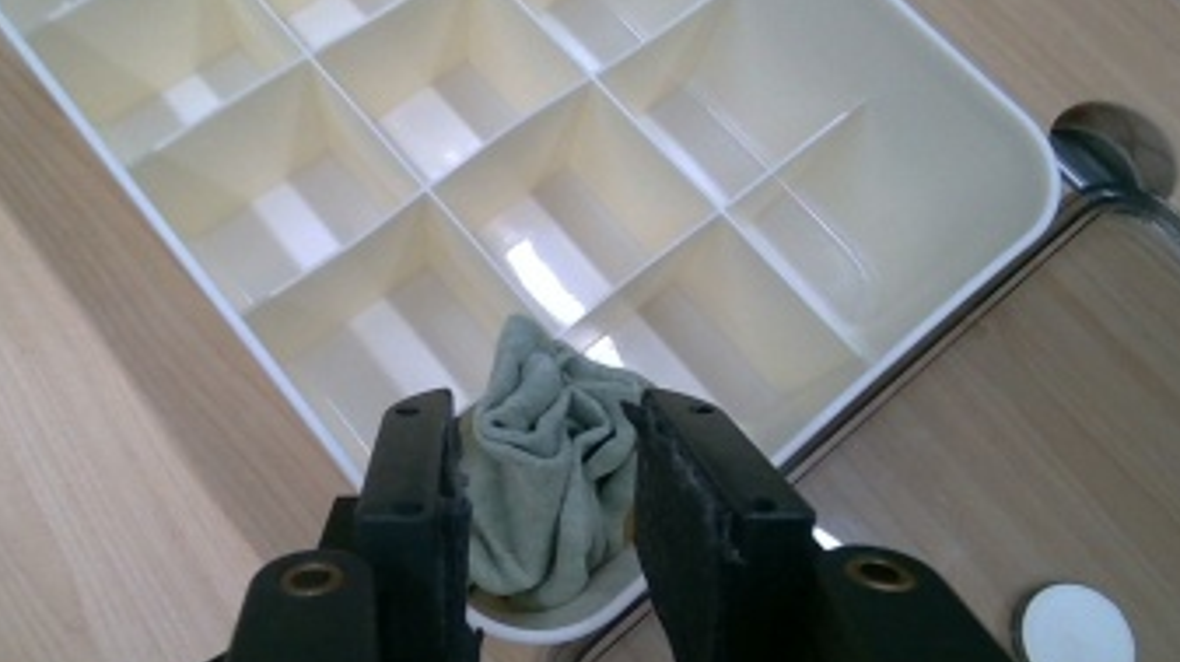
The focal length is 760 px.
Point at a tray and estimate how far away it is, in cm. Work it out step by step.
Pixel: (964, 173)
Edge pixels: (162, 227), (1045, 227)
Apparent size = 1045 − 162 = 883 px
Actual size ≈ 25.1 cm
Depth = focal length × actual size / apparent size = 760 × 25.1 / 883 = 21.6 cm
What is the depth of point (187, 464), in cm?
24.3
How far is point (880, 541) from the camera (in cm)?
24.3
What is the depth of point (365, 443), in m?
0.244
